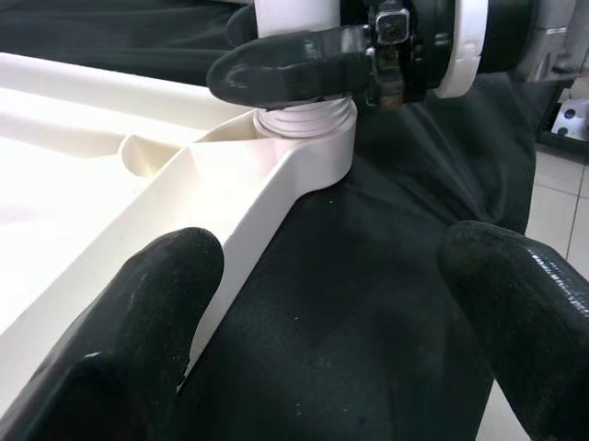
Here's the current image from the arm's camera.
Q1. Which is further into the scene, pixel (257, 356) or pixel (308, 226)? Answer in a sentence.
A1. Comparing pixel (308, 226) and pixel (257, 356), the more distant object is pixel (308, 226).

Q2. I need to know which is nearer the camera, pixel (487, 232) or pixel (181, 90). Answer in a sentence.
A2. In this photo, of pixel (487, 232) and pixel (181, 90), the one closer to the camera is pixel (487, 232).

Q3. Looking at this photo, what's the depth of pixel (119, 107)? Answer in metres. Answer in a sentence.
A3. The distance from the camera to pixel (119, 107) comes out to 0.242 m.

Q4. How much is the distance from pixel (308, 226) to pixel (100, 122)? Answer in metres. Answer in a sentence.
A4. Pixel (308, 226) and pixel (100, 122) sit about 0.149 m from each other.

